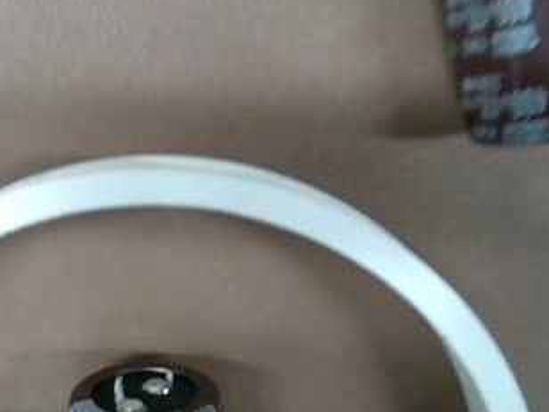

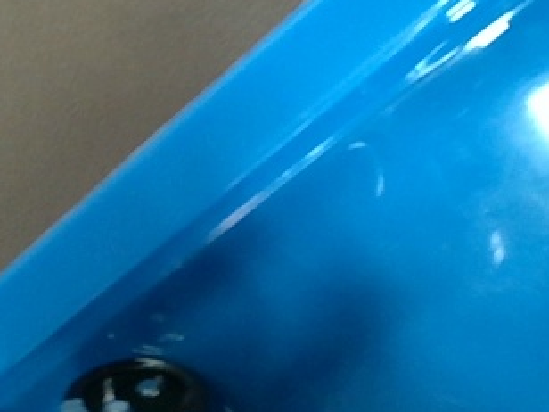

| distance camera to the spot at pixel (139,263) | 11.0 cm |
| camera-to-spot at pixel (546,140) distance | 12.7 cm |
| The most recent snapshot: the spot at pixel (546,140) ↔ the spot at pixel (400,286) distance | 3.7 cm |
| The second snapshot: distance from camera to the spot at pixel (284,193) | 13.3 cm |
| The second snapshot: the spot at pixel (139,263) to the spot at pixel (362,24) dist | 5.0 cm |
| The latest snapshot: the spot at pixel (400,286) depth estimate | 13.7 cm |
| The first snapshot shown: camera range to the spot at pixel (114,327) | 15.5 cm |
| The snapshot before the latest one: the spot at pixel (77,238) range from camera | 15.0 cm |
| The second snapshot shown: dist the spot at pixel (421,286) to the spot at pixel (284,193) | 3.2 cm |
